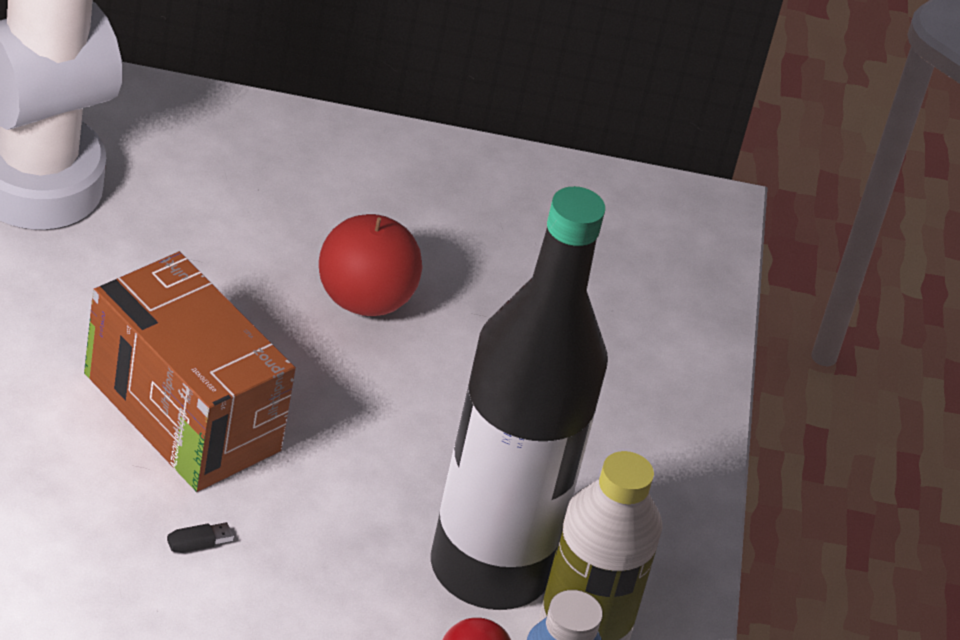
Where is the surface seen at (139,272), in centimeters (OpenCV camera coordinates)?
(-21.2, -3.0, 205.9)

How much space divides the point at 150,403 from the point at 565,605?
320 millimetres

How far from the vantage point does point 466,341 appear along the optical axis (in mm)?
2171

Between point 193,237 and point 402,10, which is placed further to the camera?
point 402,10

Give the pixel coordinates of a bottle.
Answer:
(609, 543)

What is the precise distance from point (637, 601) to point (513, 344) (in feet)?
0.642

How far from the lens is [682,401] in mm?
2164

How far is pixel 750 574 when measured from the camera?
3.296 metres

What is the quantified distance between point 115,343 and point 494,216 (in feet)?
1.084

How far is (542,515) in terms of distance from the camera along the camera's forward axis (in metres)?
1.956

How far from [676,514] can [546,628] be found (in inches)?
9.12

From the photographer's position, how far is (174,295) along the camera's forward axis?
2049mm

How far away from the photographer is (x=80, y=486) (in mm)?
2027

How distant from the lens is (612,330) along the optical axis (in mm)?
2201

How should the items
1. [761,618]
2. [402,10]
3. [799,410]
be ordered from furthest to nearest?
[799,410] → [761,618] → [402,10]

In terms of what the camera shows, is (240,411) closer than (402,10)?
Yes

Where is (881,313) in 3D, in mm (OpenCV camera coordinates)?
(437, -7, 3601)

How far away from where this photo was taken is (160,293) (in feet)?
6.720
